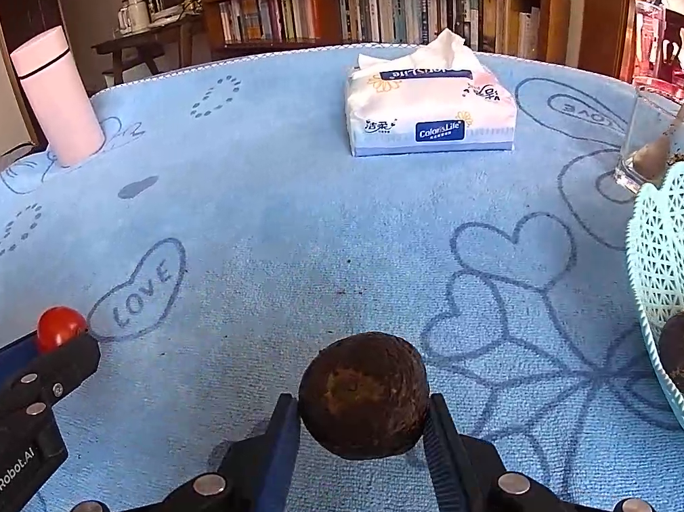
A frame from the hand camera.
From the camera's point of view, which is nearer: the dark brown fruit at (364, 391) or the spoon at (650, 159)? dark brown fruit
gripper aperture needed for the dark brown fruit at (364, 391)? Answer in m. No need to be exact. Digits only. 0.04
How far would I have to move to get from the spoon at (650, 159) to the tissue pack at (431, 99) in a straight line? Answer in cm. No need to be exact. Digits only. 17
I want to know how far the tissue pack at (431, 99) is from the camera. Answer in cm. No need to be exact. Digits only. 27
